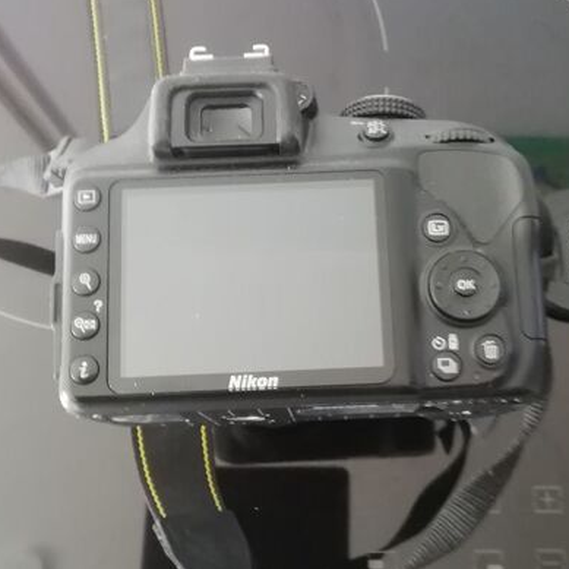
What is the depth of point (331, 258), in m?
0.188
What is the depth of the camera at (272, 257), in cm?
23.7
